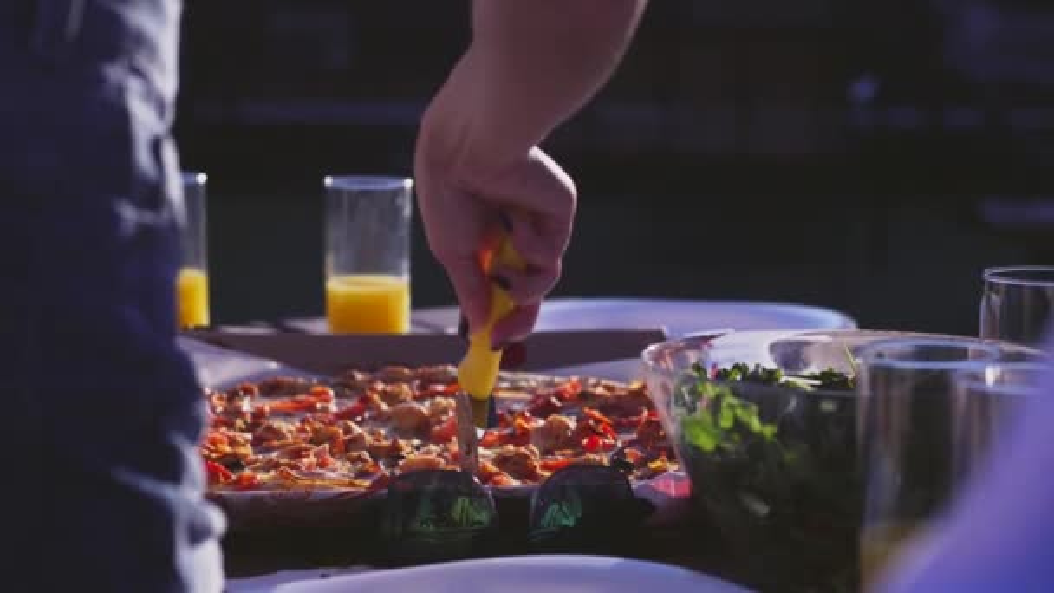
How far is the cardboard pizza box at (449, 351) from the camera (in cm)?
224.1
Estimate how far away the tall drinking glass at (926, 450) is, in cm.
125.1
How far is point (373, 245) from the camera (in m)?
2.50
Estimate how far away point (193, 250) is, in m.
2.50
